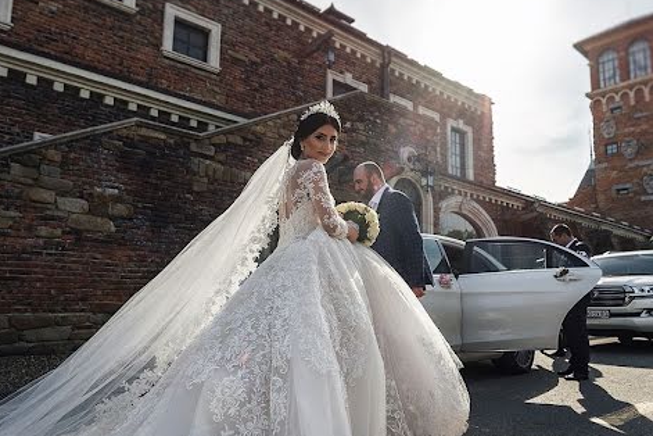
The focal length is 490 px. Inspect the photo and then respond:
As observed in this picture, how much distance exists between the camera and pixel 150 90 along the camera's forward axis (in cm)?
1168

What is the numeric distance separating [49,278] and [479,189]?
13.6 m

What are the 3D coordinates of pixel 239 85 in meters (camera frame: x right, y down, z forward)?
(-2.39, -3.66, 13.90)

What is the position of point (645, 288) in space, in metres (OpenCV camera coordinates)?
(5.52, 1.22, 8.10)

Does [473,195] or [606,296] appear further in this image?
[473,195]

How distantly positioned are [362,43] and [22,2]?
9.79 metres

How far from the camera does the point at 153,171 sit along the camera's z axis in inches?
299

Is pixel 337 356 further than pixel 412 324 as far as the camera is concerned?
No

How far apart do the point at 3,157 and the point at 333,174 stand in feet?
16.7

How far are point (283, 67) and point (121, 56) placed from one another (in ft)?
15.3

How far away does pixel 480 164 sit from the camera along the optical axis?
20754 mm

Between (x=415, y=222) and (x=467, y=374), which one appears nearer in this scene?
(x=415, y=222)

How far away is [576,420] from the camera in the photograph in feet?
12.9

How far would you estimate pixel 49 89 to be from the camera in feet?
34.5

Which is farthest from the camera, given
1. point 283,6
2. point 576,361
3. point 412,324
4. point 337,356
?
point 283,6

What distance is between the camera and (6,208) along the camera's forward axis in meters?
6.46

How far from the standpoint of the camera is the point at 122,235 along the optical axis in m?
7.29

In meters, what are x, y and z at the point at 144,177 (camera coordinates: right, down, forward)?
(-2.72, -0.60, 7.52)

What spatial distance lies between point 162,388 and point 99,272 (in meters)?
5.48

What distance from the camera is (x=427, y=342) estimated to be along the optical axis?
108 inches

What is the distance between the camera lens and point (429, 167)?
13596mm

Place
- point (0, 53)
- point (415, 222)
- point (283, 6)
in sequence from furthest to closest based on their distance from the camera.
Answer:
point (283, 6) → point (0, 53) → point (415, 222)

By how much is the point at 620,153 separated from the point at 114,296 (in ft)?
106
